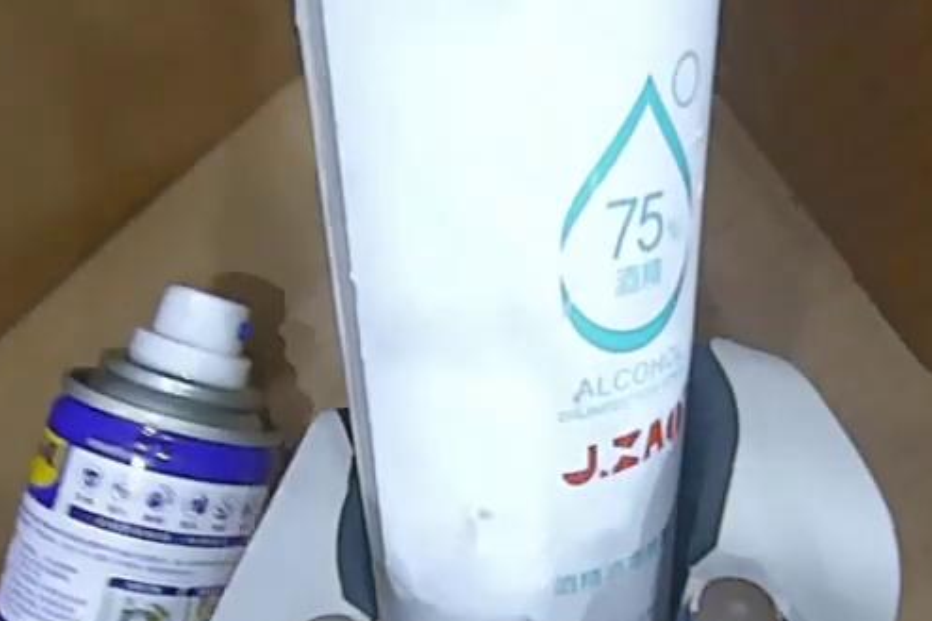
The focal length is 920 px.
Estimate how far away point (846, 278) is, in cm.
20.4
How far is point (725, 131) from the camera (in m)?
0.204
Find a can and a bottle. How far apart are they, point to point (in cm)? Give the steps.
Can: pixel (104, 593), depth ≈ 16.3 cm
Bottle: pixel (512, 178), depth ≈ 7.6 cm
Offset across the image ≈ 9.4 cm
Depth offset = 16.3 - 7.6 = 8.7 cm
Total distance = √(offset across the image² + depth offset²) = √(9.4² + 8.7²) = 12.8 cm
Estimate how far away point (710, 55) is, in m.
0.083
